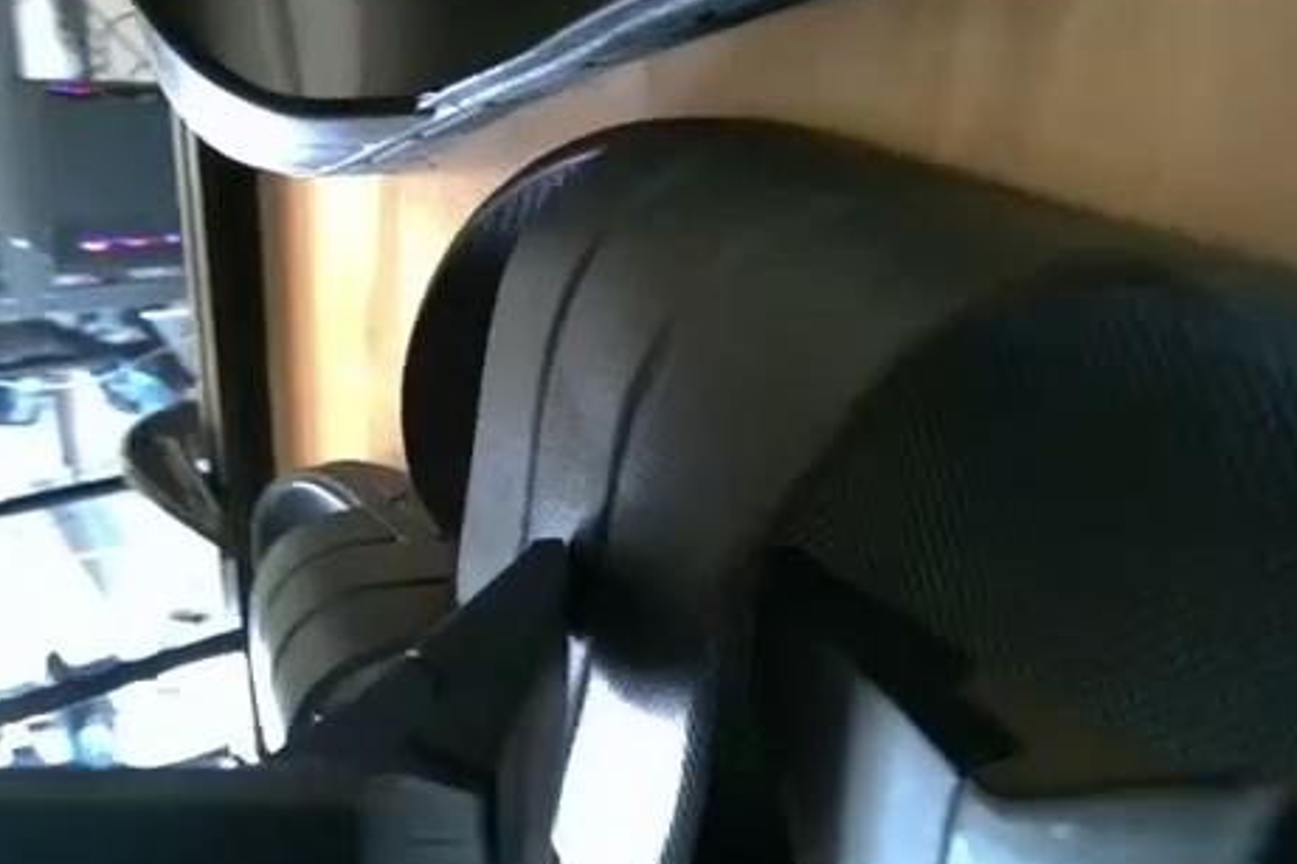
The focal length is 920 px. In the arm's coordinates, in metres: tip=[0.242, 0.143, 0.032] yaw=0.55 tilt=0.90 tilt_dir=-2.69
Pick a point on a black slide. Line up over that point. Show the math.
Black slide: pixel (867, 536)
Going straight down, the gripper lands at: (675, 588)
Offset right in the image ≈ 0.014 m
Offset up in the image ≈ 0.006 m
Image right, in the arm's axes = (cos(yaw), sin(yaw)) = (cos(0.55), sin(0.55)) = (0.853, 0.523)
Image up, in the arm's axes = (-sin(yaw), cos(yaw)) = (-0.523, 0.853)
Move = offset right × image right + offset up × image up = 0.014 × (0.853, 0.523) + 0.006 × (-0.523, 0.853) = (0.009, 0.012) m
Goal = tip + move = (0.242, 0.143) + (0.009, 0.012) = (0.251, 0.155) m
Distance to move = √(0.009² + 0.012²) = 0.015 m
Lined up already (within 0.02 m)? 0.015 < 0.02, so yes
